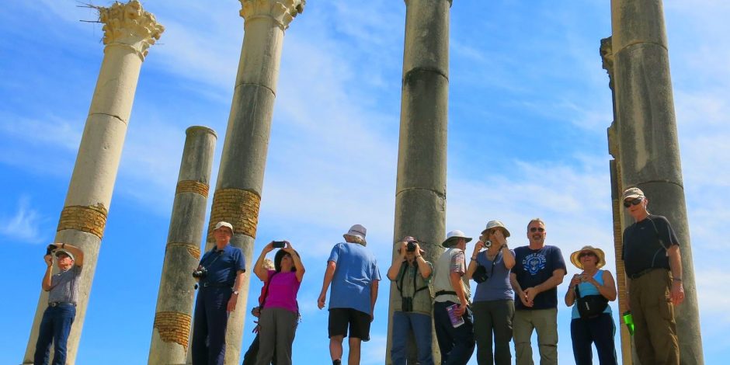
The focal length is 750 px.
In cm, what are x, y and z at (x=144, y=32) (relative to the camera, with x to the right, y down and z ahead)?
(-520, -355, 1775)

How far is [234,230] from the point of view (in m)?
14.3

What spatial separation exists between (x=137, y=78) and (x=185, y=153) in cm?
397

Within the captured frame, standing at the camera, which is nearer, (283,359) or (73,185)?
(283,359)

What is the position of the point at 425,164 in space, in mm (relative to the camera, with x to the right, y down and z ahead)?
(979, -293, 12070)

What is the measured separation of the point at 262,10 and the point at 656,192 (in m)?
9.92

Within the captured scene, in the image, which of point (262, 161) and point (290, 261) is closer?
point (290, 261)

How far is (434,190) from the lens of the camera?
39.2 ft

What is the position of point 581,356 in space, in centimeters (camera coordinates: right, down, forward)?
(242, 194, 842)

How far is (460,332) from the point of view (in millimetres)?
8672

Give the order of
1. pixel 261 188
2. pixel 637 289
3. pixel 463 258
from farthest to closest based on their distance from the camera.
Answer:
pixel 261 188 → pixel 463 258 → pixel 637 289

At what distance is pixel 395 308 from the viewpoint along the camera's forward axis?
10008 millimetres

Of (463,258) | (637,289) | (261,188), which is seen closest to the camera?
(637,289)

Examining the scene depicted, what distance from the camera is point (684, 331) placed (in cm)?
865

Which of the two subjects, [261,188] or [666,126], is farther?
[261,188]

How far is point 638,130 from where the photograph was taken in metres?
9.99

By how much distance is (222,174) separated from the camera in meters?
14.8

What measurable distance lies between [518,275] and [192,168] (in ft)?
45.0

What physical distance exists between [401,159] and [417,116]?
767 millimetres

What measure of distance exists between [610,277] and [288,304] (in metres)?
3.70

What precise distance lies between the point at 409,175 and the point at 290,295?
382 centimetres

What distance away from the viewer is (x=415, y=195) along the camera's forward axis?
1181 centimetres

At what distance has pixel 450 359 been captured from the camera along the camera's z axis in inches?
331
